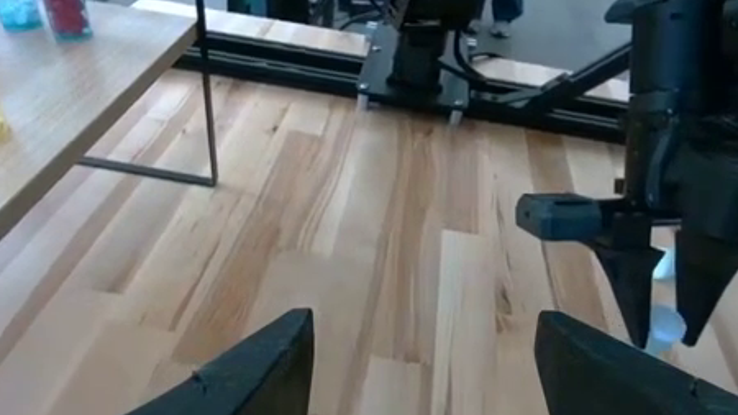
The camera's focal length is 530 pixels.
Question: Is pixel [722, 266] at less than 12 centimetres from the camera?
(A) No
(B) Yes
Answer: A

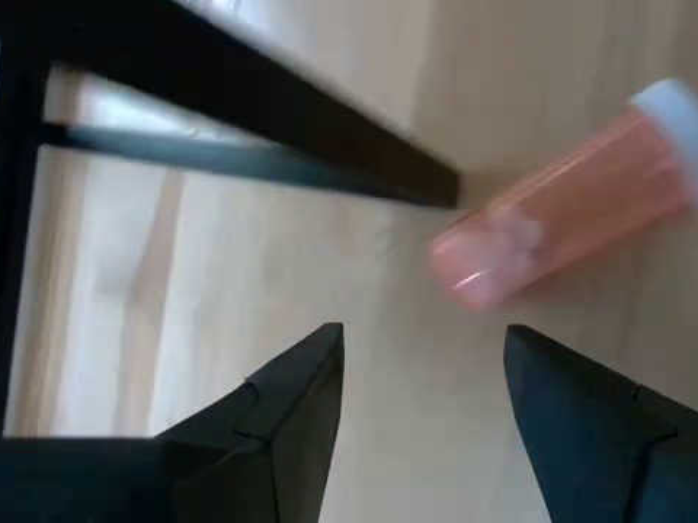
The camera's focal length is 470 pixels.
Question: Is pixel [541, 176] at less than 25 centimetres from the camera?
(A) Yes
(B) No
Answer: A

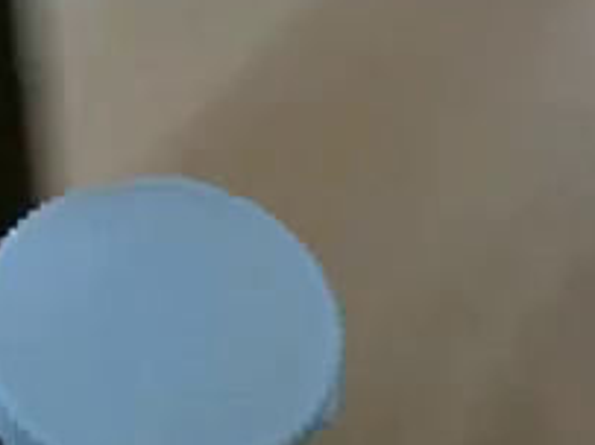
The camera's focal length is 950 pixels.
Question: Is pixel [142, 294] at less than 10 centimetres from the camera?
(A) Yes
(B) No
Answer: A

